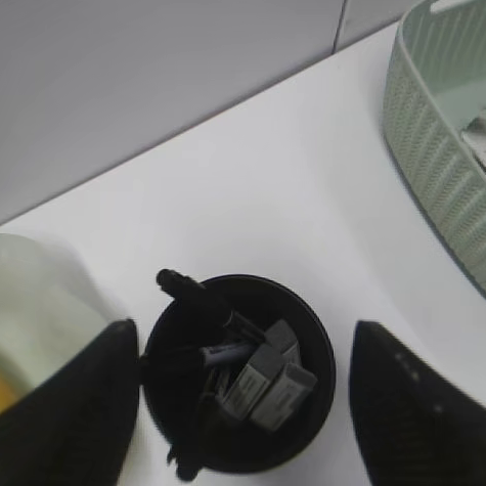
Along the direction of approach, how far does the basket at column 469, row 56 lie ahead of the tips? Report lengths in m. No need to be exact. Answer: 0.29
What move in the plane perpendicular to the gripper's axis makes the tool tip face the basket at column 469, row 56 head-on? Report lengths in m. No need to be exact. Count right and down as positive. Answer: 0.17, -0.06
